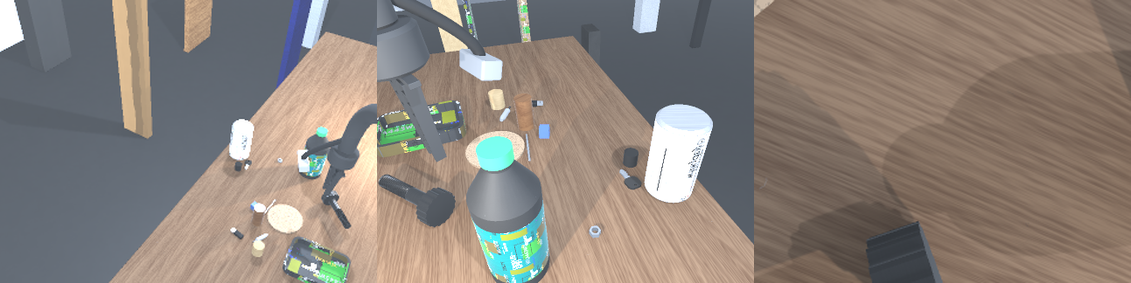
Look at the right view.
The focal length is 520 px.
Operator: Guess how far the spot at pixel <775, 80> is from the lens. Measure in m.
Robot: Around 0.162 m.
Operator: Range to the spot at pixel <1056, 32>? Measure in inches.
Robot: Roughly 6.8 in from the viewpoint.
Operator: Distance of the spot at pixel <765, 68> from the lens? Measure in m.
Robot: The camera is 0.160 m from the spot at pixel <765, 68>.
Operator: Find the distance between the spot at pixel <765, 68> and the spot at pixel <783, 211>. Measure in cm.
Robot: Just about 5.2 cm.
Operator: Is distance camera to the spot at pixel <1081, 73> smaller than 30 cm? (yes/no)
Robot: yes
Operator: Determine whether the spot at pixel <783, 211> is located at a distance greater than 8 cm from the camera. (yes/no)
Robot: yes
